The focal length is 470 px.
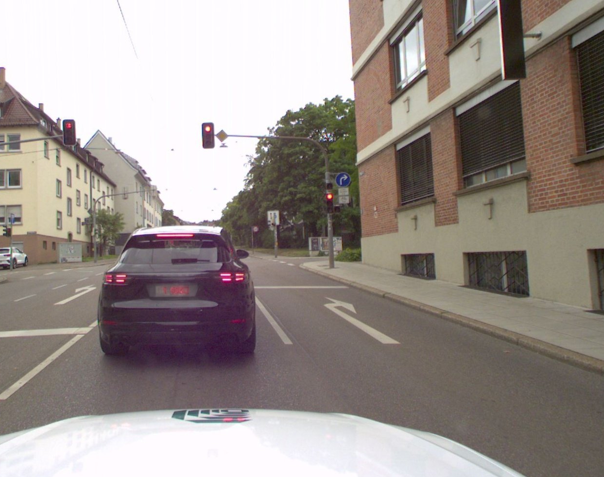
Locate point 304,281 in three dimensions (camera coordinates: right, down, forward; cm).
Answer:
(-8, 139, 1574)

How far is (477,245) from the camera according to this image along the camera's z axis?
1239 centimetres

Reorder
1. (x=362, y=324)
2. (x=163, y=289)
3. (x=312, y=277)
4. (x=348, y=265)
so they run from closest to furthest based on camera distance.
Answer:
1. (x=163, y=289)
2. (x=362, y=324)
3. (x=312, y=277)
4. (x=348, y=265)

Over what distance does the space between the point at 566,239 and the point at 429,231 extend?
17.2ft

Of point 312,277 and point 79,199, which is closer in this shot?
point 312,277

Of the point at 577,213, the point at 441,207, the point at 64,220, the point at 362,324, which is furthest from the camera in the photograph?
the point at 64,220

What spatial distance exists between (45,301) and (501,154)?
37.3ft

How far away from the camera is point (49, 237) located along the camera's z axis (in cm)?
3662

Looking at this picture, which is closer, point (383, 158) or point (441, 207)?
point (441, 207)

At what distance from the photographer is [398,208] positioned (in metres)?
16.7

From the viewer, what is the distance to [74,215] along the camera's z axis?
144ft

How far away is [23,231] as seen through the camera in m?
33.5

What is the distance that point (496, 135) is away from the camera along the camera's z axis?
1181 cm

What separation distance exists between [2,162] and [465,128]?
34.7 metres

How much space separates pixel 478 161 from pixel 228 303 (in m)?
9.42

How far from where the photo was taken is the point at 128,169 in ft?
213

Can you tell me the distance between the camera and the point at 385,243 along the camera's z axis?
18.2 m

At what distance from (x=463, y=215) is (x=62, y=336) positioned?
10.0 m

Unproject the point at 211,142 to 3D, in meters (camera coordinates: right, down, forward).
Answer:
(-3.87, -3.90, 18.99)

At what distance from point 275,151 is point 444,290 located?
108 feet

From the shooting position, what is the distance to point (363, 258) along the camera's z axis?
67.6ft

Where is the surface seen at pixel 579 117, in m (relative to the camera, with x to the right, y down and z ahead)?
(4.63, -2.09, 9.38)

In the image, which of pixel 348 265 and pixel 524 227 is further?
pixel 348 265
